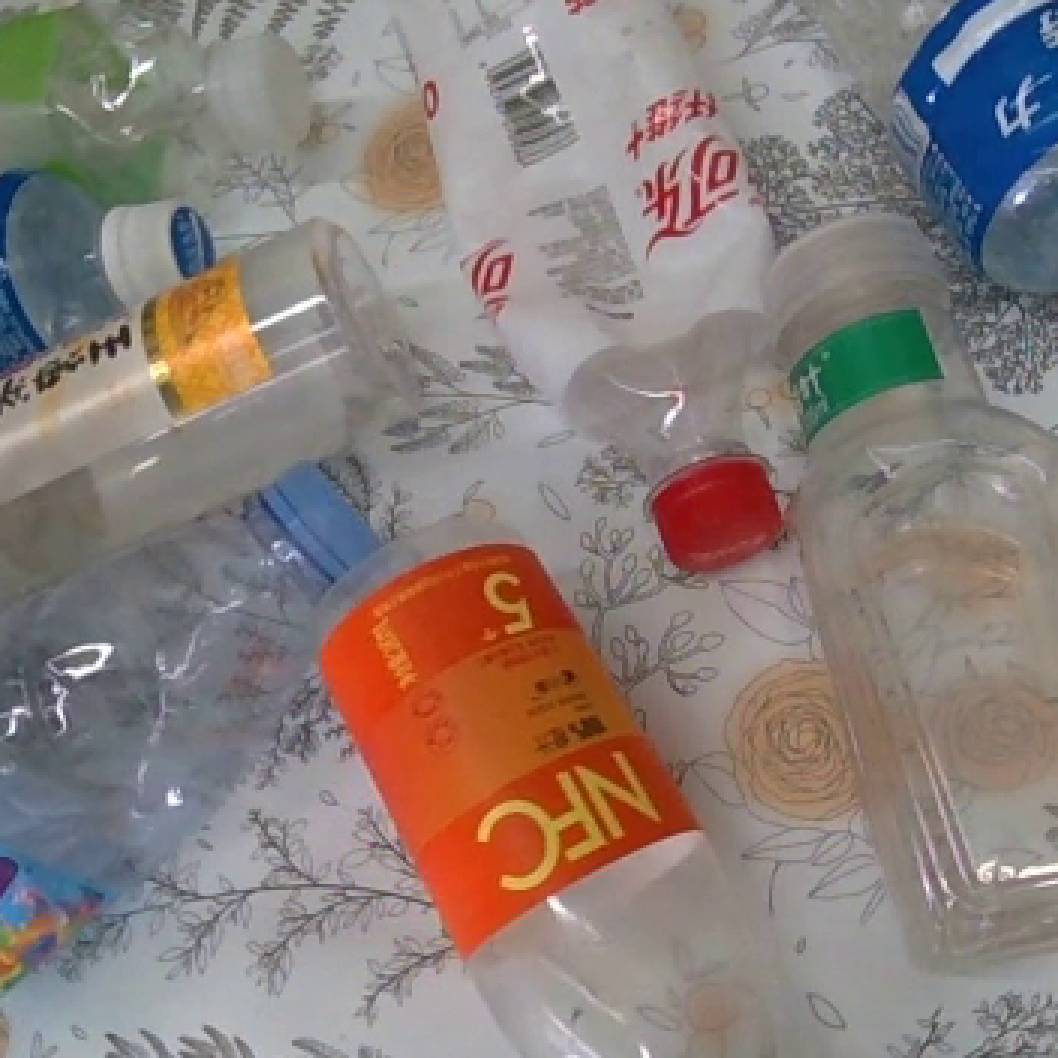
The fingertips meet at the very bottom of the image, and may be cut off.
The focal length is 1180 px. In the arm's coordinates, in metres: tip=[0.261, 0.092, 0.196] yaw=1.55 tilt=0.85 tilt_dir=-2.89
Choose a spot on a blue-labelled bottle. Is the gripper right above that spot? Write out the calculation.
Blue-labelled bottle: at (1053, 106)
Spot straight below the gripper: (801, 1047)
Offset right in the picture ≈ 0.076 m
Offset up in the picture ≈ 0.182 m
Picture right, in the arm's axes = (cos(yaw), sin(yaw)) = (cos(1.55), sin(1.55)) = (0.021, 1.000)
Picture up, in the arm's axes = (-sin(yaw), cos(yaw)) = (-1.000, 0.021)
Move = offset right × picture right + offset up × picture up = 0.076 × (0.021, 1.000) + 0.182 × (-1.000, 0.021) = (-0.180, 0.080) m
New position = tip + move = (0.261, 0.092) + (-0.180, 0.080) = (0.081, 0.172) m
Length of the move = √((-0.180)² + 0.080²) = 0.197 m
Lined up (within 0.02 m)? 0.197 ≥ 0.02, so no
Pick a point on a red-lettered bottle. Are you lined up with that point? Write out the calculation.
Red-lettered bottle: at (581, 121)
Spot straight below the gripper: (801, 1047)
Offset right in the picture ≈ -0.034 m
Offset up in the picture ≈ 0.237 m
Picture right, in the arm's axes = (cos(yaw), sin(yaw)) = (cos(1.55), sin(1.55)) = (0.021, 1.000)
Picture up, in the arm's axes = (-sin(yaw), cos(yaw)) = (-1.000, 0.021)
Move = offset right × picture right + offset up × picture up = -0.034 × (0.021, 1.000) + 0.237 × (-1.000, 0.021) = (-0.238, -0.029) m
New position = tip + move = (0.261, 0.092) + (-0.238, -0.029) = (0.023, 0.063) m
Length of the move = √((-0.238)² + (-0.029)²) = 0.240 m
Lined up (within 0.02 m)? 0.240 ≥ 0.02, so no
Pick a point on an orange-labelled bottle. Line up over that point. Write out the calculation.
Orange-labelled bottle: at (539, 813)
Spot straight below the gripper: (801, 1047)
Offset right in the picture ≈ -0.040 m
Offset up in the picture ≈ 0.043 m
Picture right, in the arm's axes = (cos(yaw), sin(yaw)) = (cos(1.55), sin(1.55)) = (0.021, 1.000)
Picture up, in the arm's axes = (-sin(yaw), cos(yaw)) = (-1.000, 0.021)
Move = offset right × picture right + offset up × picture up = -0.040 × (0.021, 1.000) + 0.043 × (-1.000, 0.021) = (-0.044, -0.039) m
New position = tip + move = (0.261, 0.092) + (-0.044, -0.039) = (0.217, 0.053) m
Length of the move = √((-0.044)² + (-0.039)²) = 0.059 m
Lined up to begin with (within 0.02 m)? 0.059 ≥ 0.02, so no
